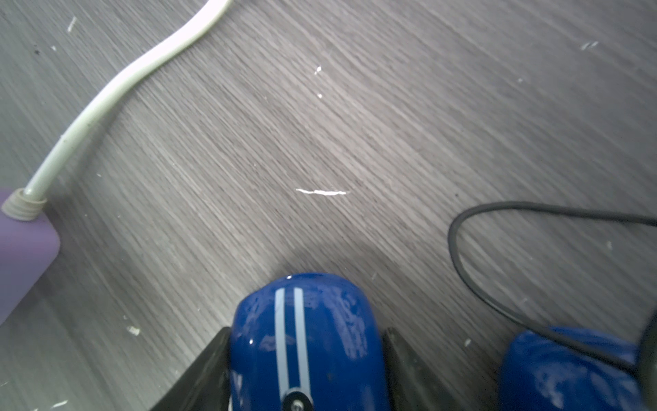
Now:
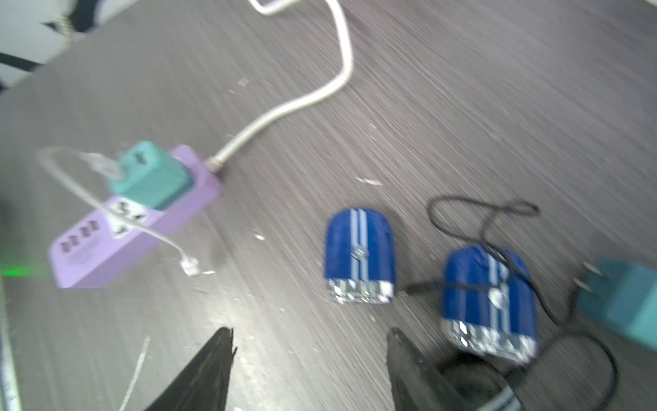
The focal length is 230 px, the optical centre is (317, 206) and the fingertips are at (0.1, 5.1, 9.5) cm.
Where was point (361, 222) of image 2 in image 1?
[297, 326]
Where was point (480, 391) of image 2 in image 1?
out of view
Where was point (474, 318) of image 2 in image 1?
out of view
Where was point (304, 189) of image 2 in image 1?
[202, 225]
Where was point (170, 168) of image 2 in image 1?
out of view
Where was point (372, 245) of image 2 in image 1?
[319, 387]
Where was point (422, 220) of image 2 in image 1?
[438, 264]
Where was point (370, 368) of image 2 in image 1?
out of view
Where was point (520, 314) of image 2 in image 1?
out of view
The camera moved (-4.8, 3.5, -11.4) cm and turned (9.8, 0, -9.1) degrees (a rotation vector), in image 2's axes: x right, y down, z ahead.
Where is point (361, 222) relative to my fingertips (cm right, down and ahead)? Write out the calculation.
Match in image 1: (297, 326)
Lens distortion: small
With the camera's turn undone = (297, 326) rotated by (-9.8, 0, 9.1) degrees = (271, 376)
Shift in y = 376 − 222 = 154 px
Pixels from centre = 376 − 206 = 170 px
Depth = (focal length × move down − pixels from centre × move ahead) / shift = (230 × 3.5 − 170 × (-11.4)) / 154 = (805 − (-1938)) / 154 = 2743 / 154 = 17.8 cm
Right of the camera = (x − centre x) × depth / focal length = (361 − 317) × 17.8 / 230 = 3.4 cm
Down from the camera = (y − centre y) × depth / focal length = (222 − 206) × 17.8 / 230 = 1.2 cm
From the fingertips = (right, down, depth) − fingertips = (3.4, 1.2, 17.8) − (0.1, 5.1, 9.5) = (3.3, -3.9, 8.3) cm
Between the fingers? no
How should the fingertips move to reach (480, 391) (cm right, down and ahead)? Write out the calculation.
Match in image 1: out of view, so can't triangulate
Estimated depth ≈ 14.3 cm
Right of the camera ≈ 10.2 cm
Down from the camera ≈ 10.7 cm
From the fingertips = (right, down, depth) − fingertips = (10.2, 10.7, 14.3) − (0.1, 5.1, 9.5) = (10.1, 5.6, 4.8) cm
Between the fingers? no
